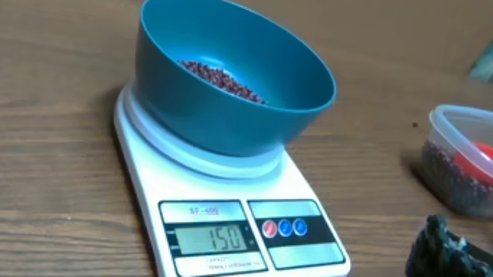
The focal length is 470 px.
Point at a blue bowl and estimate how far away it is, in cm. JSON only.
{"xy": [198, 26], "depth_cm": 44.1}
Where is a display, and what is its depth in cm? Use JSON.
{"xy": [201, 240], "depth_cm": 30.4}
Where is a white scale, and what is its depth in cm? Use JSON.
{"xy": [242, 235], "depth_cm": 32.3}
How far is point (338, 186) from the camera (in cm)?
44.9
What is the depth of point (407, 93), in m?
0.748
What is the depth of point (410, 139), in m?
0.607
